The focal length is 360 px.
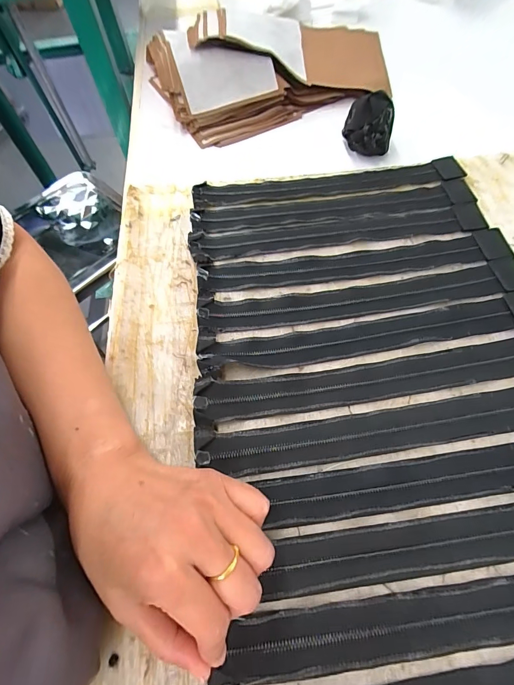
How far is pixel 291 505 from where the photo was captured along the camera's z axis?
245 mm

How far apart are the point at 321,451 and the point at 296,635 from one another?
0.11 metres

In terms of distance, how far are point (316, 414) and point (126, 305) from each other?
193 millimetres

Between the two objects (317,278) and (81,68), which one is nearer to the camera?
(317,278)

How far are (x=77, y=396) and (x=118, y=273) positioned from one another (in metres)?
0.15

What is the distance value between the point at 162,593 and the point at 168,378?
0.516ft

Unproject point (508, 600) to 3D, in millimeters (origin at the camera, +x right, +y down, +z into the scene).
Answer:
(150, 154, 217)

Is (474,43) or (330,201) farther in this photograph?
(474,43)

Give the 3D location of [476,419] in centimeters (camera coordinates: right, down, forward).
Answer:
(16.4, 5.7, 27.0)

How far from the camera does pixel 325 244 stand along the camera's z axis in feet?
1.19

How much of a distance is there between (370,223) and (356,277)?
0.237ft

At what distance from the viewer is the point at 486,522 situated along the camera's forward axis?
23.7 centimetres

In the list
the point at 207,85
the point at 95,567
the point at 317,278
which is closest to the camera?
the point at 95,567

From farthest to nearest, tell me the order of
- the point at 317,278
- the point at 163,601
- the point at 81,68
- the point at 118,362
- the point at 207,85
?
the point at 81,68
the point at 207,85
the point at 317,278
the point at 118,362
the point at 163,601

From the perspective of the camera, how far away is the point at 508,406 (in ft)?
0.90

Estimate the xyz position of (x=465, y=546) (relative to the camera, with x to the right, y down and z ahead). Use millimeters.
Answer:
(133, 130, 231)

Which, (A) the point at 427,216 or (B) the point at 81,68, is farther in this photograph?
(B) the point at 81,68

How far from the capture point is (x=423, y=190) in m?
0.39

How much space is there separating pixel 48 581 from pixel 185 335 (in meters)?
0.19

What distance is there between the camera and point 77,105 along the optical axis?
1017 millimetres

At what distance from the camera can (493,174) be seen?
396mm

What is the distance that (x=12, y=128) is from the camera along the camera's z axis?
1042 millimetres

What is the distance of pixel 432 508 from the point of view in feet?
0.79
